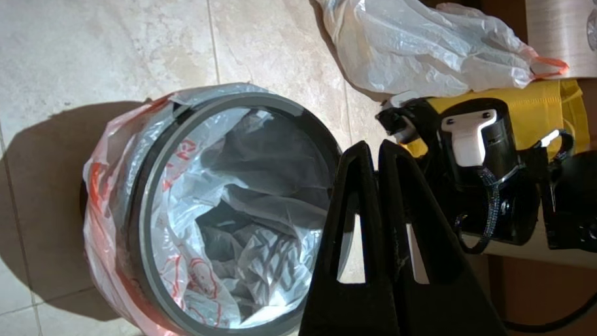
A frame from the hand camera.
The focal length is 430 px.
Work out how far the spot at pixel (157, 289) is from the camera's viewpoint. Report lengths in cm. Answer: about 35.7 centimeters
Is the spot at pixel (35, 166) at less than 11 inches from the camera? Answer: no
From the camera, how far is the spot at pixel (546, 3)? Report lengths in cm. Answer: about 71.7 centimeters
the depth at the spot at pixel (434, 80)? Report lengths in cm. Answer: about 82.1 centimeters
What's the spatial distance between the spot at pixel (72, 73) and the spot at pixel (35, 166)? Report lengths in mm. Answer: about 135 millimeters
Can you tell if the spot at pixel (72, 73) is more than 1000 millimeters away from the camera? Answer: no
